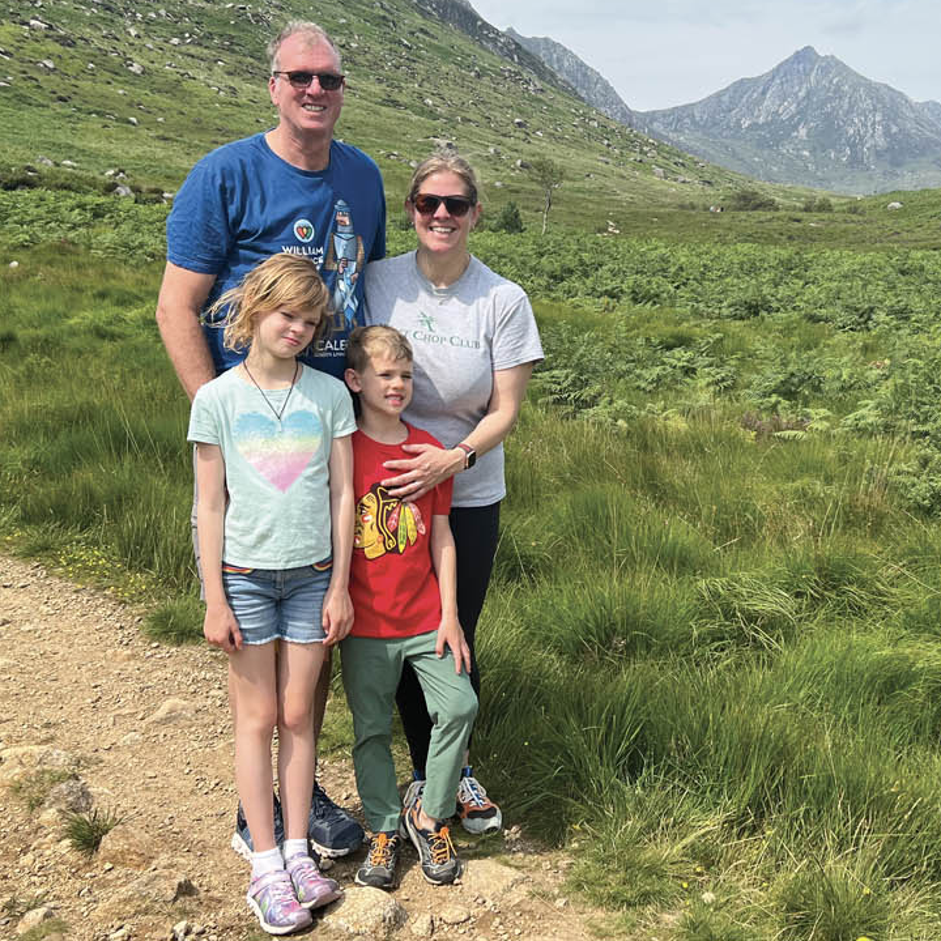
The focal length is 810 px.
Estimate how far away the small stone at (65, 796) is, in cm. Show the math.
Opposite edges: (44, 799), (94, 799)
Actual span ~ 19.2 cm
Apparent span = 94 - 44 = 50 px
Distance = focal length * actual span / apparent span = 810 * 19.2 / 50 = 311.0 cm
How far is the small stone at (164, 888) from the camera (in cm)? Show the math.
Opposite edges: (124, 888), (197, 888)
Actual span ~ 24.7 cm
Apparent span = 197 - 124 = 73 px
Distance = focal length * actual span / apparent span = 810 * 24.7 / 73 = 274.1 cm
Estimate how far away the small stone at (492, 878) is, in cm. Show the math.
Opposite edges: (462, 875), (526, 893)
Actual span ~ 23.4 cm
Apparent span = sqrt((526 - 462)**2 + (893 - 875)**2) = 66 px
Distance = focal length * actual span / apparent span = 810 * 23.4 / 66 = 287.2 cm
